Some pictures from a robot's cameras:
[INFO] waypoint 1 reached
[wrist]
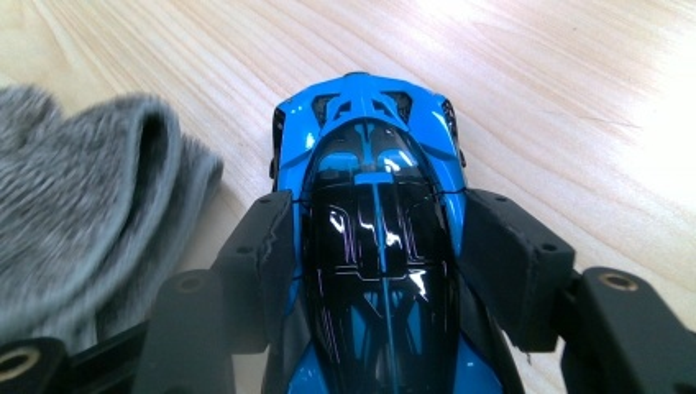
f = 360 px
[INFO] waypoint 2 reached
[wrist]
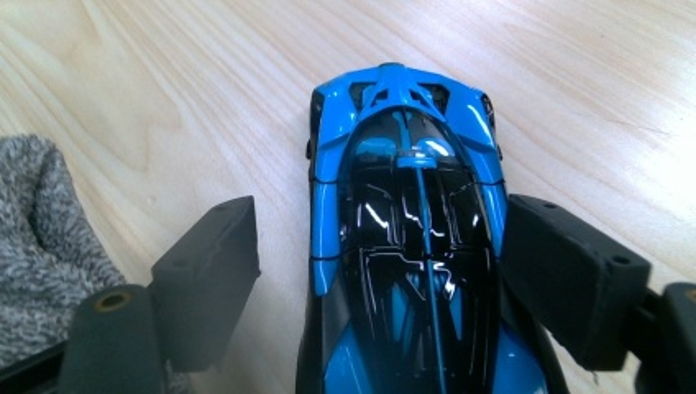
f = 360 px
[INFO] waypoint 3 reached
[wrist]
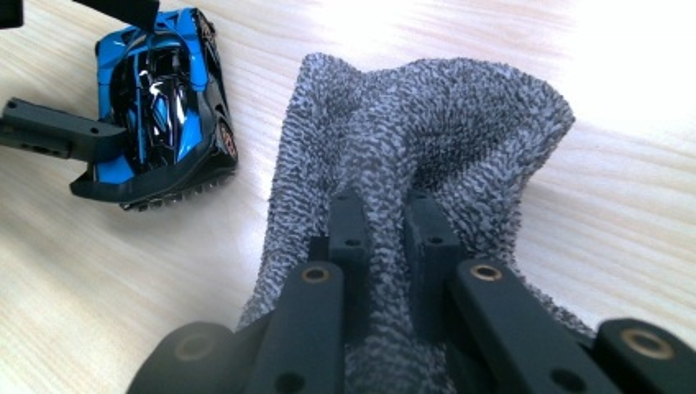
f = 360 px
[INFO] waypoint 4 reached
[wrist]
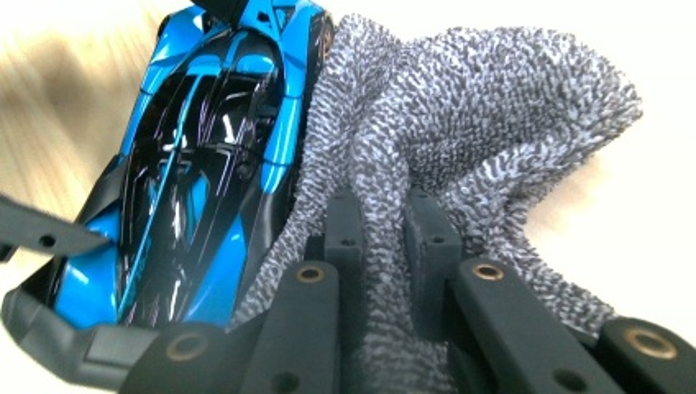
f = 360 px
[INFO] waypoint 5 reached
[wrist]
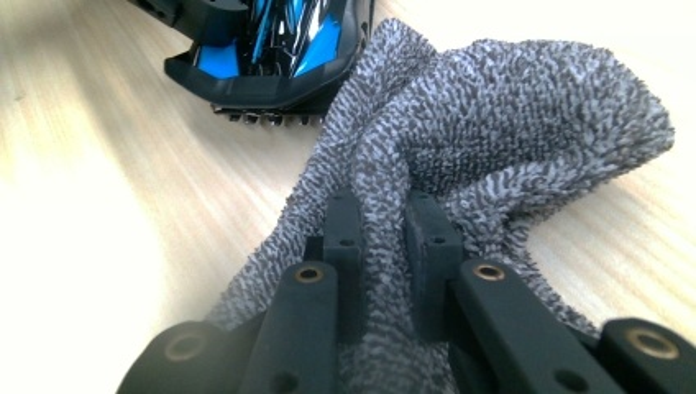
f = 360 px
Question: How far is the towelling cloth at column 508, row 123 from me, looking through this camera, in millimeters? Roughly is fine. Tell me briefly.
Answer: Roughly 83 mm.

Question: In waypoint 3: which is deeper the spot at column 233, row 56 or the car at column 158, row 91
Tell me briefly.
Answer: The spot at column 233, row 56 is farther.

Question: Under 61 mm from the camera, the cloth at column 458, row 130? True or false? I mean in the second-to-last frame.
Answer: False.

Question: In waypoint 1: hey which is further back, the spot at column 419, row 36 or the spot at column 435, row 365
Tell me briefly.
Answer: My answer is the spot at column 419, row 36.

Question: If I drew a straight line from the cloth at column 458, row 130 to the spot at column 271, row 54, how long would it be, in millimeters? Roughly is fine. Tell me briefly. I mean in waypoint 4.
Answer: Estimated: 77 mm.

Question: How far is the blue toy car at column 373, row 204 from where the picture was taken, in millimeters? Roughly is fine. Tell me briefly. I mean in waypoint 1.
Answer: About 101 mm from the camera.

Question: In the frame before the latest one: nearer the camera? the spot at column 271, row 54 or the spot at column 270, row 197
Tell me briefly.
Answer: The spot at column 270, row 197 is nearer.

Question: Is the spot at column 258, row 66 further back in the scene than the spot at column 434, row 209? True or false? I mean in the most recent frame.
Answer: True.

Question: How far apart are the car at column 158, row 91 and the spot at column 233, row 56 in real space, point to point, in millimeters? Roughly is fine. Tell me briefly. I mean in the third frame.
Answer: Around 66 mm, point to point.

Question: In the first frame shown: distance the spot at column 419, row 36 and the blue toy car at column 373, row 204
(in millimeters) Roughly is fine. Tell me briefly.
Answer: approx 121 mm

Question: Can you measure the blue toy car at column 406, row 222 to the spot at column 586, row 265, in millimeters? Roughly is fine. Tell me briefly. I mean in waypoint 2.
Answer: My estimate is 43 mm.

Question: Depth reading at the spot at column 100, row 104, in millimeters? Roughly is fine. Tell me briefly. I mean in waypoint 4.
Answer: I'd estimate 159 mm.

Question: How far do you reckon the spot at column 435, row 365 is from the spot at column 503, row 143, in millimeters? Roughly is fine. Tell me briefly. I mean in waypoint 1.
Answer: That's roughly 101 mm.

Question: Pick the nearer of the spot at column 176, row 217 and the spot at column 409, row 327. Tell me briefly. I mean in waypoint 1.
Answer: The closer one is the spot at column 409, row 327.

